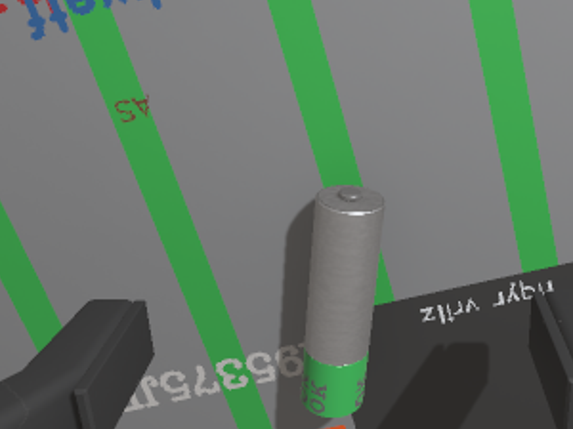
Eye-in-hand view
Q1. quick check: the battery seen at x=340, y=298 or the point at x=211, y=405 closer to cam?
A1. the battery seen at x=340, y=298

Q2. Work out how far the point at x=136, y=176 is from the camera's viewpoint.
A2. 140 mm

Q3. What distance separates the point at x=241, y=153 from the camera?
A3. 135 mm

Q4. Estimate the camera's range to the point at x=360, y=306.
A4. 131 mm

